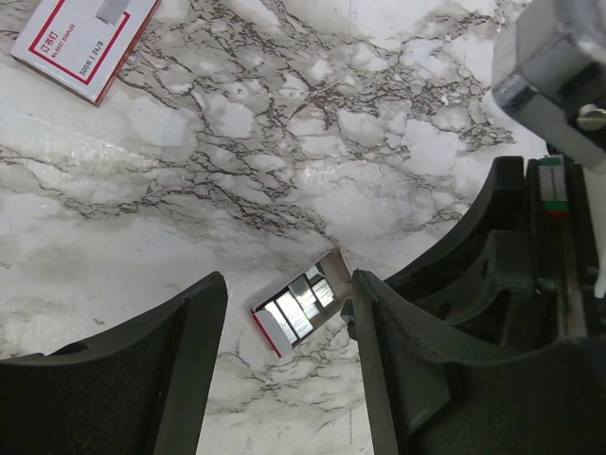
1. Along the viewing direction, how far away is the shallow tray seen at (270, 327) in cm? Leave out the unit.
25.1
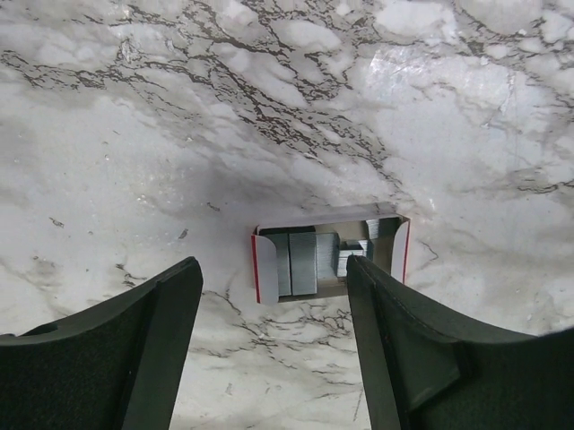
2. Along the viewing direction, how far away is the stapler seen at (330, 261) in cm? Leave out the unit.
17.6
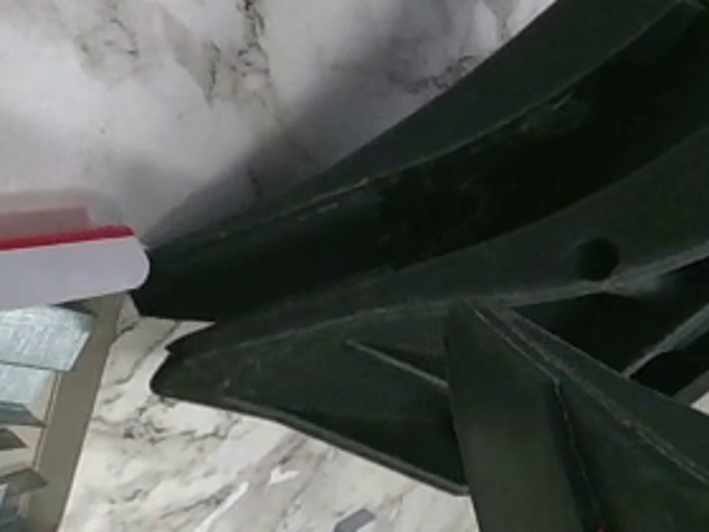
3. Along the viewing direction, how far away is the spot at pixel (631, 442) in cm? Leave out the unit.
9.7
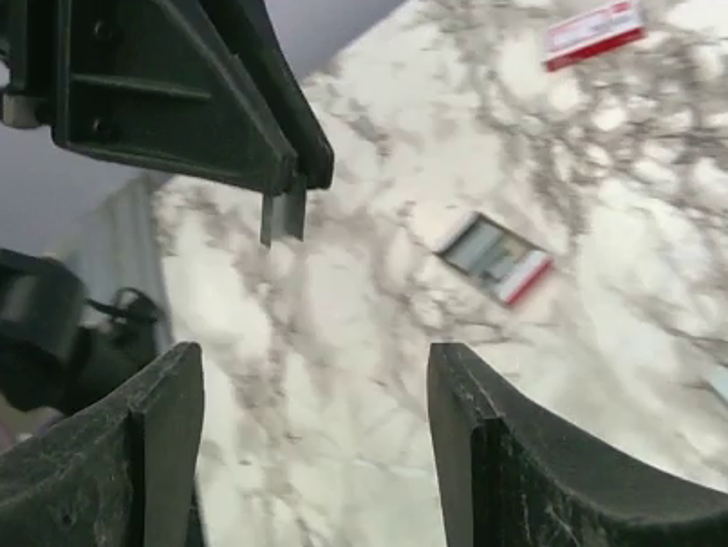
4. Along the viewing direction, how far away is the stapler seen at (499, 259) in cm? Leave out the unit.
43.9
